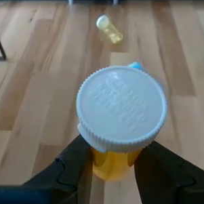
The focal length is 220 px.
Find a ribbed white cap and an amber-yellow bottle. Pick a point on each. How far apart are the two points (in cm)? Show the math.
Ribbed white cap: at (121, 108), depth ≈ 6.5 cm
Amber-yellow bottle: at (114, 161), depth ≈ 8.3 cm
Difference in the image plane ≈ 2.0 cm
Depth difference = 8.3 - 6.5 = 1.8 cm
Distance = √(difference in the image plane² + depth difference²) = √(2.0² + 1.8²) = 2.7 cm
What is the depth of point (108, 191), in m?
0.251
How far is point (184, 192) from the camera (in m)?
0.058
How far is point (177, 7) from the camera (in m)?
0.501
